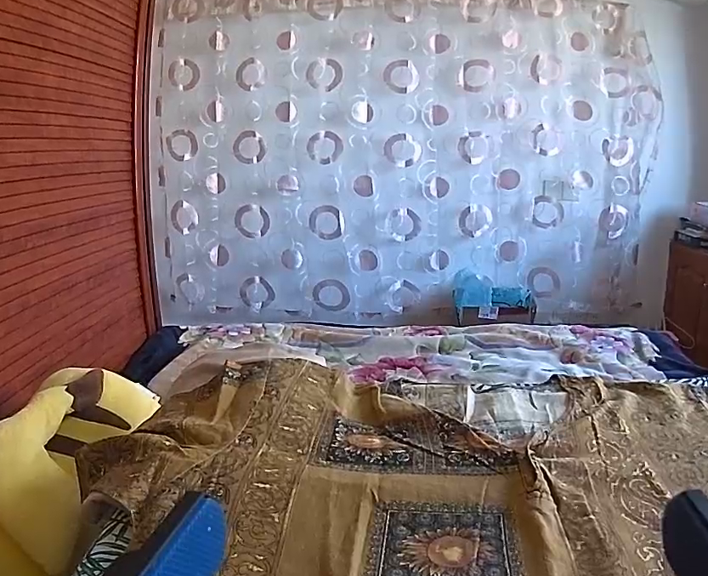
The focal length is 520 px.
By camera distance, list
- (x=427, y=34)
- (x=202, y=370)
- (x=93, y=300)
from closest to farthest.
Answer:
(x=202, y=370), (x=93, y=300), (x=427, y=34)

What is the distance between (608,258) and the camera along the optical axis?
85.01 inches

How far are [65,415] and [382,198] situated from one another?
1748mm

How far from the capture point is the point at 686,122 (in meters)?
2.022

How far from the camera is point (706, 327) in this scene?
1.856 meters

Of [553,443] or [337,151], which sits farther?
[337,151]

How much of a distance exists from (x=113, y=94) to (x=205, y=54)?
1.148 m

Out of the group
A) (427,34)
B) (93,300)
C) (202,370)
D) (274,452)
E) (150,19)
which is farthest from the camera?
(427,34)

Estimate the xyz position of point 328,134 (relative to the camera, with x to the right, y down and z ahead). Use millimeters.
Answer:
(-119, -633, 2124)

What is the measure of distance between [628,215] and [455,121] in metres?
0.876

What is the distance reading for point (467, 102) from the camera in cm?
207.7

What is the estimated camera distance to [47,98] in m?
0.817

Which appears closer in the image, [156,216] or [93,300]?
[93,300]

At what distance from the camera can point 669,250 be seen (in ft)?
7.037

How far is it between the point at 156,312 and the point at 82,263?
0.402 m

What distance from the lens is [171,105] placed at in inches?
83.40

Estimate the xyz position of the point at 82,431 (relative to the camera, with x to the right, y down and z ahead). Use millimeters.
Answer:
(-338, 160, 566)

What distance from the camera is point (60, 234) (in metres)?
0.910

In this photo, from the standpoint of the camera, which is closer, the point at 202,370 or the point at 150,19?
the point at 202,370

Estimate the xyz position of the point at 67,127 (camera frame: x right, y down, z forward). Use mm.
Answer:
(-576, -329, 903)

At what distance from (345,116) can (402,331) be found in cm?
102.4

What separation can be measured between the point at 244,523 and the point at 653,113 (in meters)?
2.405

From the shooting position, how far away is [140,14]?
3.754 feet
